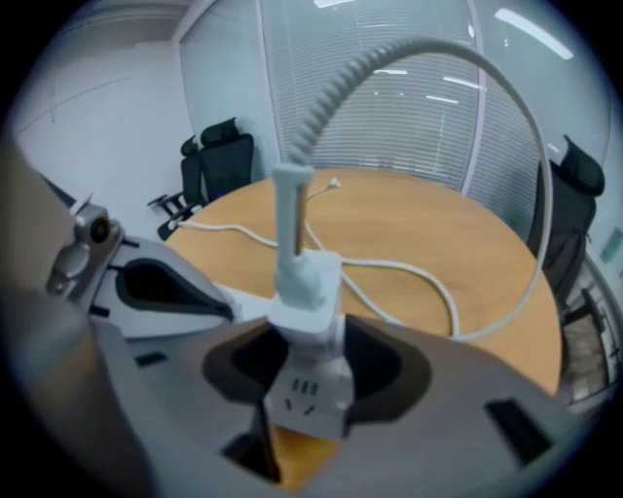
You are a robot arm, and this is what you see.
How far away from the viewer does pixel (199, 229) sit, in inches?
About 12.4 inches from the camera.
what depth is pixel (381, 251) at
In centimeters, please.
It's roughly 20.8 centimeters from the lens.
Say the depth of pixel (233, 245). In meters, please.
Around 0.246 meters.
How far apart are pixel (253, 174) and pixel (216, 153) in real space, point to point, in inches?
~13.2 inches
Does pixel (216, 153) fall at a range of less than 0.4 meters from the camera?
no
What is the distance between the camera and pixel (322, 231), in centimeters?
Roughly 25.7 centimeters from the viewpoint.
